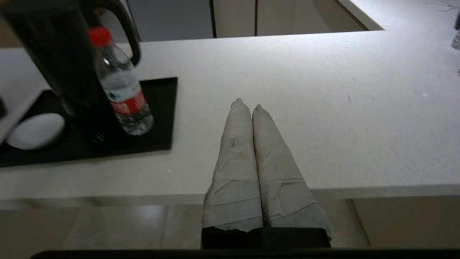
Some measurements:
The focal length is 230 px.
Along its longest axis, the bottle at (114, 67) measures 212 millimeters.
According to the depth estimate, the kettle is 362 millimeters from the camera.
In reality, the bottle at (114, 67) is 61 millimeters wide.
